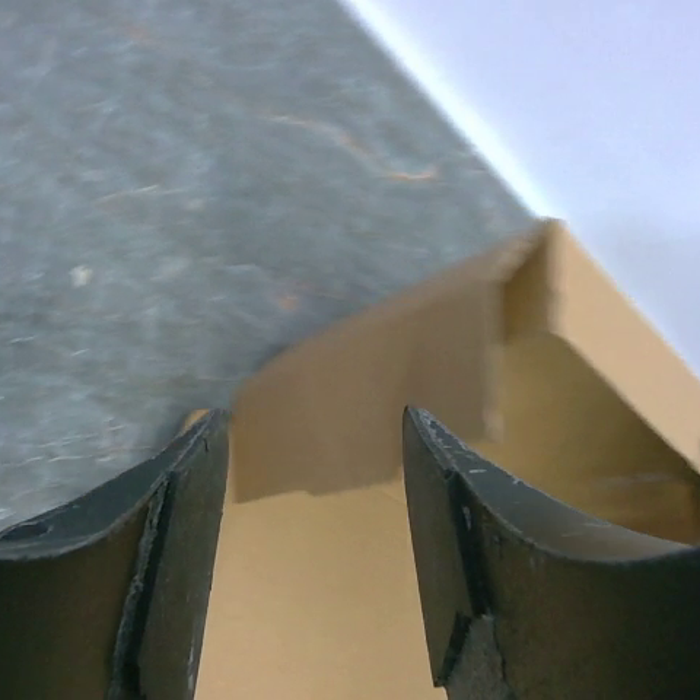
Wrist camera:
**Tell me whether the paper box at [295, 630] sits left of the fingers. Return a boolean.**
True

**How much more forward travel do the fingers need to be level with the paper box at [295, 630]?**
0.8 centimetres

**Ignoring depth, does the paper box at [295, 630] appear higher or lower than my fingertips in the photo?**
Lower

